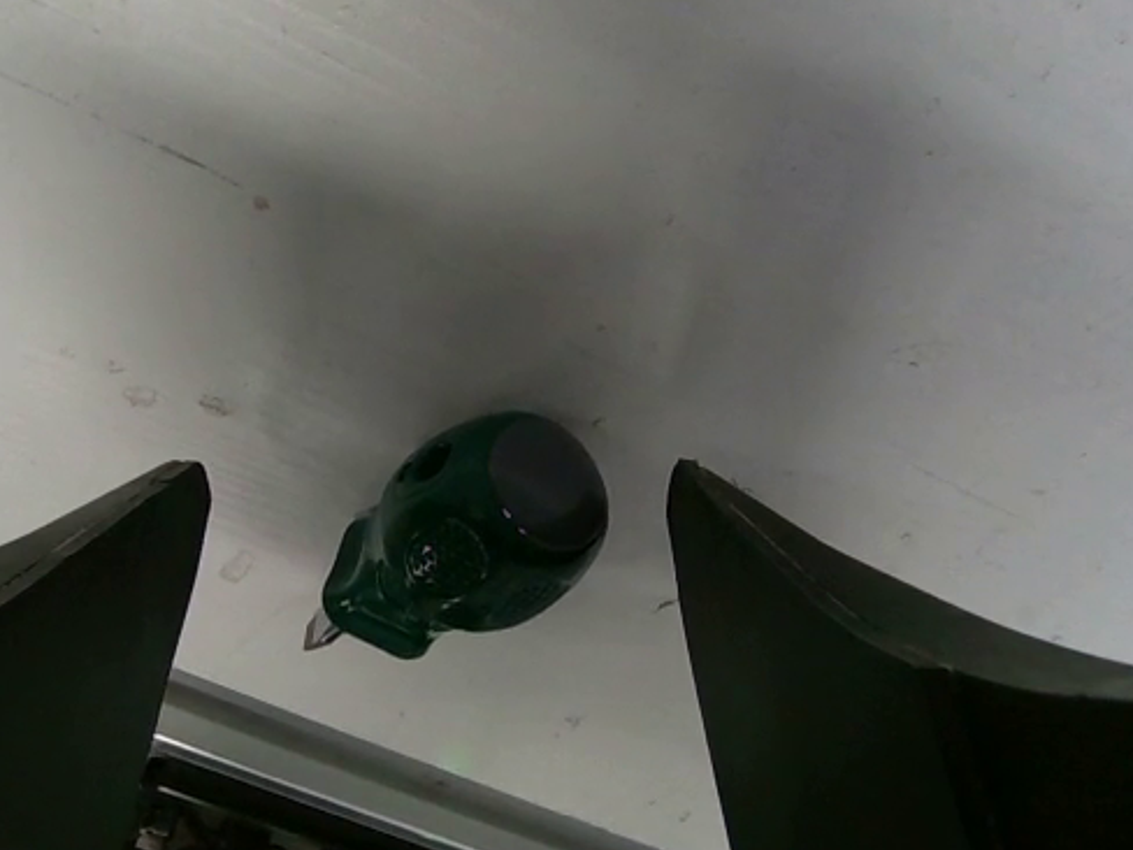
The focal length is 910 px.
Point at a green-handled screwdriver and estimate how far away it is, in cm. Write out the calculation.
Pixel: (486, 526)
Edge pixels: (386, 488), (519, 621)
Size in pixels = sqrt((519 - 386)^2 + (621 - 488)^2) = 188 px
Physical size: about 3.1 cm
Distance = focal length * physical size / size in pixels = 910 * 3.1 / 188 = 15.0 cm
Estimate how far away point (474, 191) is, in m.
0.132
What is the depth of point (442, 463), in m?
0.145
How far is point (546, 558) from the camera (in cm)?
13.9
